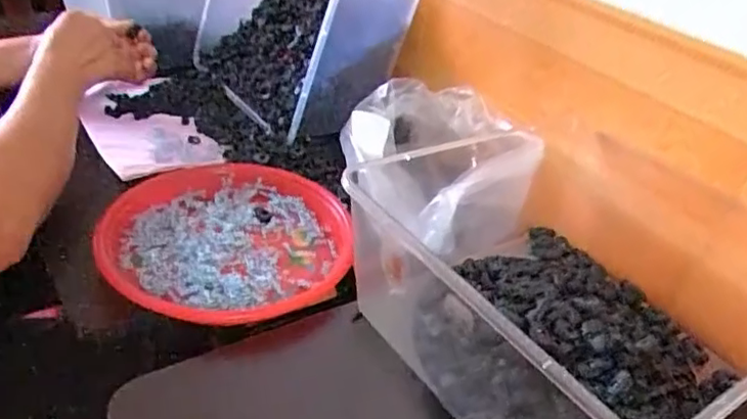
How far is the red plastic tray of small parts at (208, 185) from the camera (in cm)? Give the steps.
Edges: (91, 243), (353, 243)
Physical size ~ 25.8 cm
Size in the image = 353 - 91 = 262 px
Focal length ~ 630 px
Depth = focal length * physical size / size in the image = 630 * 25.8 / 262 = 62.0 cm
